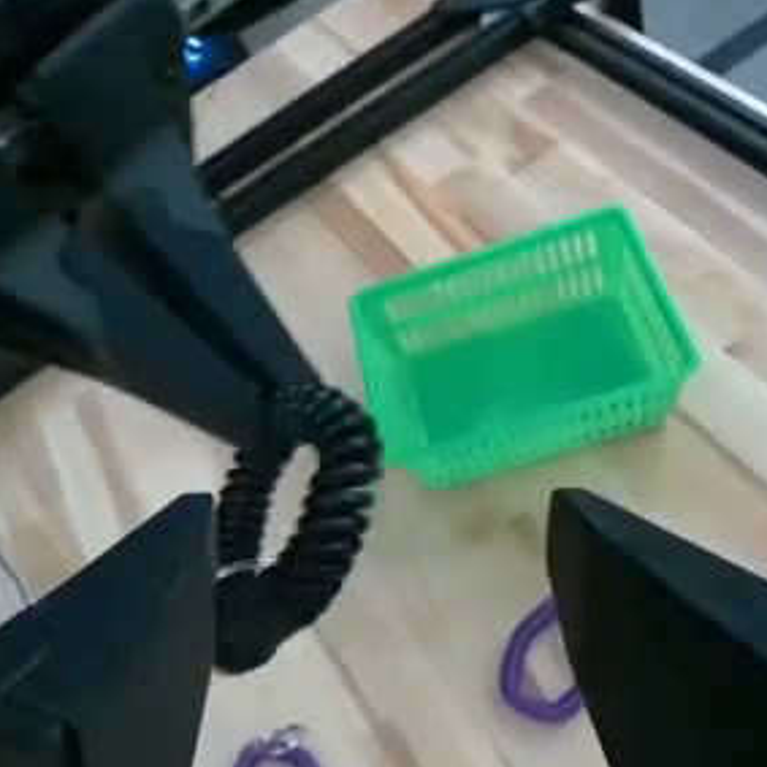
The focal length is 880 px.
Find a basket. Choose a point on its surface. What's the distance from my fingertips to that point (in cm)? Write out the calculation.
Where the fingertips would meet: pixel (401, 536), depth ≈ 10.9 cm
Basket: pixel (524, 350), depth ≈ 49.1 cm
Forward = object depth − fingertip depth = 49.1 − 10.9 = 38.2 cm
Right of the fingertips ≈ 10.6 cm
Down from the fingertips ≈ -3.9 cm
Total distance = √(forward² + right² + down²) = √(38.2² + 10.6² + (-3.9)²) = 39.8 cm
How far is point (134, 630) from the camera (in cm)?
7.0
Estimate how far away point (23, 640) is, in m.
0.067
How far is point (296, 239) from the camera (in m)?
0.612
